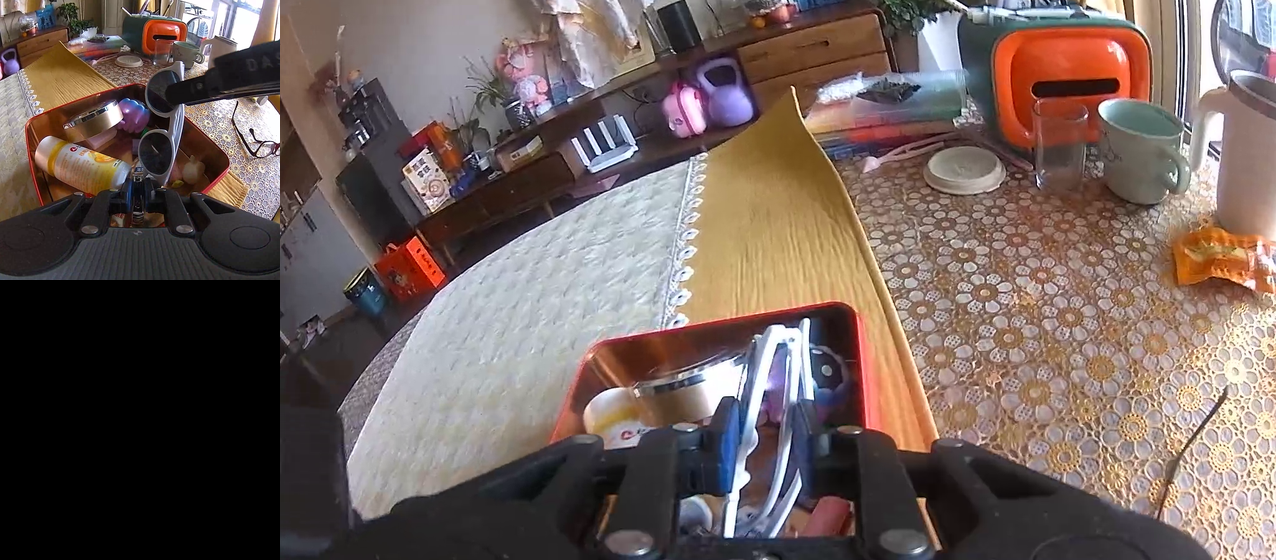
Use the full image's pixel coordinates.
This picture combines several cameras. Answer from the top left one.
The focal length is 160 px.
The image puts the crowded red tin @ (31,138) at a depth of 0.167 meters.
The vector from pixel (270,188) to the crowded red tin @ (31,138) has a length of 0.369 meters.
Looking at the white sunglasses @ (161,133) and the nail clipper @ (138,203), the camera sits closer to the nail clipper.
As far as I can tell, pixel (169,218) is 0.068 meters from the camera.
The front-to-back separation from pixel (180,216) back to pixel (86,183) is 0.077 meters.
